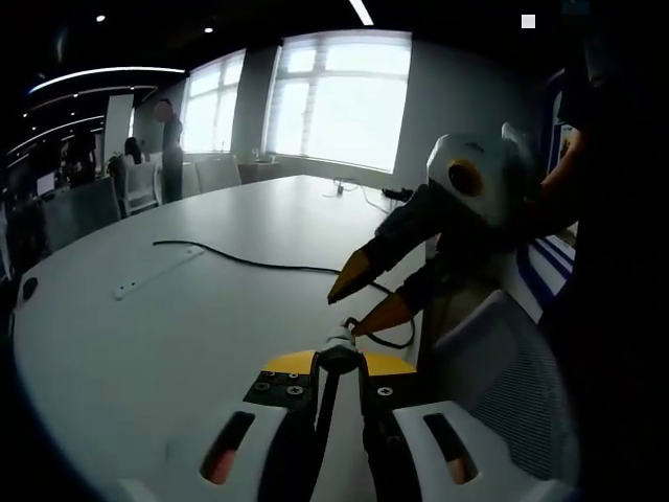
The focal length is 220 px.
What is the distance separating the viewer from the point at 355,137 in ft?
7.340

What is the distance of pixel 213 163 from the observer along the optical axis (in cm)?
157.3

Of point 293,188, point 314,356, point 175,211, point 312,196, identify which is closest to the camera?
point 314,356

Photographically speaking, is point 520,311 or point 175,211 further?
point 175,211

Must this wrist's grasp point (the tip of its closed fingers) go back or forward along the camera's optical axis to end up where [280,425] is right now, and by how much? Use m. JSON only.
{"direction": "back", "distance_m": 0.063}

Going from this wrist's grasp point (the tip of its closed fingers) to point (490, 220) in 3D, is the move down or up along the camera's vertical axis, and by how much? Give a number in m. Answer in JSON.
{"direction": "up", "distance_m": 0.081}

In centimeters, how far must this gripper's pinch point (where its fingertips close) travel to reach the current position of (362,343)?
26.1

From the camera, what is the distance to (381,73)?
1.821 metres

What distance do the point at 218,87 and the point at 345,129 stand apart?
2623 millimetres

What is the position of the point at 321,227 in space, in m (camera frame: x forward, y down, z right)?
(0.830, -0.097, -0.063)

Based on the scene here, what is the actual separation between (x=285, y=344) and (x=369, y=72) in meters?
2.698

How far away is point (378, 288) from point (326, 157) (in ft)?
7.592

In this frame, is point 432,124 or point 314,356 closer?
point 314,356

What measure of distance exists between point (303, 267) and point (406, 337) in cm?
30.0

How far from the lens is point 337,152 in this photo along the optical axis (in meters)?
2.391

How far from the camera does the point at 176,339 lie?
27.5cm

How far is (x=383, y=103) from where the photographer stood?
77.11 inches

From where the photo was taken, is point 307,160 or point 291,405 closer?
point 291,405

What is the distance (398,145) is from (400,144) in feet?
0.082

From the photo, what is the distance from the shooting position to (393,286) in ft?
1.744

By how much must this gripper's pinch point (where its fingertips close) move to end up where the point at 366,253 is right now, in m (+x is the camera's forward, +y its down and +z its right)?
(0.065, -0.058, 0.020)

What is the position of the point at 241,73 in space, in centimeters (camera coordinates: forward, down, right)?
(233.5, -278.2, -149.3)

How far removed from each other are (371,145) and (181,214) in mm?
2046

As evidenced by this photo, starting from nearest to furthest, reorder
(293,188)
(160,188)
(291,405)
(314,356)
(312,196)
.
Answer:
1. (291,405)
2. (314,356)
3. (312,196)
4. (293,188)
5. (160,188)

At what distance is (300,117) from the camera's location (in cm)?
238.4

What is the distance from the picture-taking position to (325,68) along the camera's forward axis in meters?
2.014

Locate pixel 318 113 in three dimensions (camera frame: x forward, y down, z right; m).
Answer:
(2.283, -1.685, -0.241)
